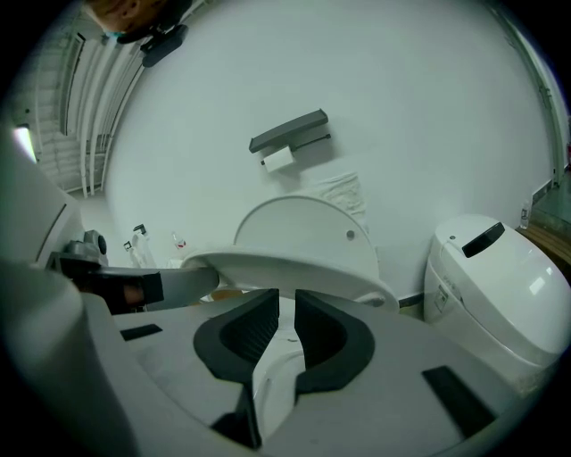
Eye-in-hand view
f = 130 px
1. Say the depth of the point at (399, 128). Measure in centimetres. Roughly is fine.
Depth: 35 centimetres.
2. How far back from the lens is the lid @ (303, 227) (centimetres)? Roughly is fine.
Roughly 27 centimetres from the viewpoint.
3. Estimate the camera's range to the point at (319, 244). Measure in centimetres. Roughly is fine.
I'd say 27 centimetres.
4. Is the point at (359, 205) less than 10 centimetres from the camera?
no
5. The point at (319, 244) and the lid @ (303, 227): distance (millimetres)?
Approximately 47 millimetres.
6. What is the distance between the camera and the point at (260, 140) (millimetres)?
Around 438 millimetres.
